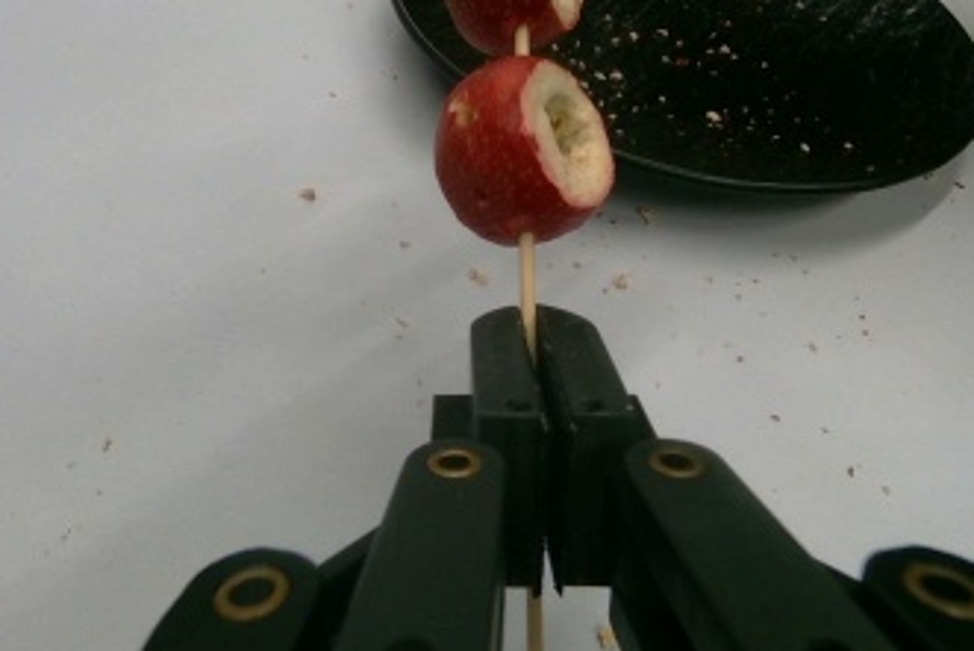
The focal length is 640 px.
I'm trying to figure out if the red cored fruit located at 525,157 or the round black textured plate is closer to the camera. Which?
red cored fruit
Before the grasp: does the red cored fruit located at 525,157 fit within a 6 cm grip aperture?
Yes
